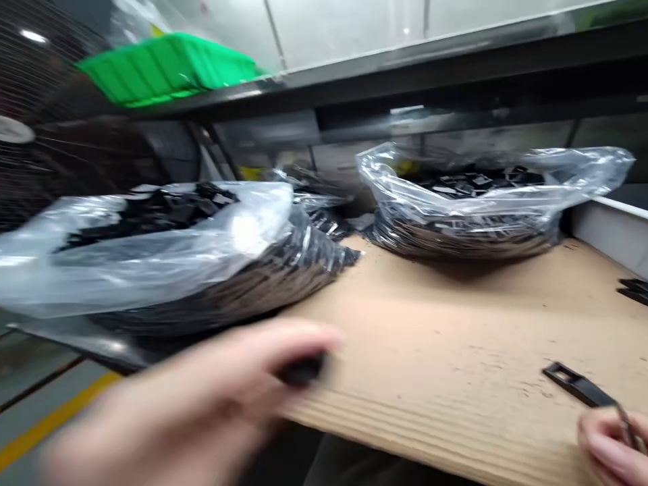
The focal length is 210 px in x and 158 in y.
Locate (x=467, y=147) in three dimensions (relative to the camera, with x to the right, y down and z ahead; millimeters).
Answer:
(292, -259, 399)

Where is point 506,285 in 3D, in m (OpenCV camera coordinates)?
(0.264, 0.082, 0.275)

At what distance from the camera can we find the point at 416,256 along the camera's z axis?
1.274 feet

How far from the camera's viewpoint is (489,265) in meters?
0.328

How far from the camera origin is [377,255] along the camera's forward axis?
419mm

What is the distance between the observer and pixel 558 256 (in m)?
0.315

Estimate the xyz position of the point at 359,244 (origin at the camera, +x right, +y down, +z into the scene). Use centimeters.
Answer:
(8.1, 0.4, 47.9)

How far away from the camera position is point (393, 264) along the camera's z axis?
0.379 meters

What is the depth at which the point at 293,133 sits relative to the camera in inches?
23.21

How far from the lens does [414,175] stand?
0.469 metres

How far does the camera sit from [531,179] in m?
0.294

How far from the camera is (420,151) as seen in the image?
43.9cm
